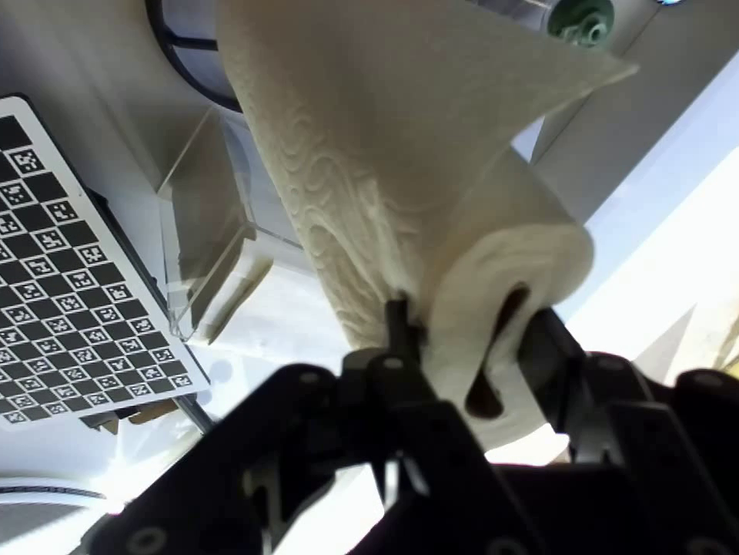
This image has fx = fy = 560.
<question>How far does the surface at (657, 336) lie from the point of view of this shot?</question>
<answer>Roughly 287.7 centimetres.</answer>
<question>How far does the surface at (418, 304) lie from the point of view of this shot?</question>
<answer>Roughly 15.3 centimetres.</answer>
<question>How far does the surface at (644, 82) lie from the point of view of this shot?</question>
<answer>Roughly 52.9 centimetres.</answer>
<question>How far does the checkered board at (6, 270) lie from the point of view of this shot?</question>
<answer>Roughly 39.9 centimetres.</answer>
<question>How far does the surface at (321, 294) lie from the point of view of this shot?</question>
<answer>Roughly 36.7 centimetres.</answer>
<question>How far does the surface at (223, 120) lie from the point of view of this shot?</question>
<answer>Roughly 45.0 centimetres.</answer>
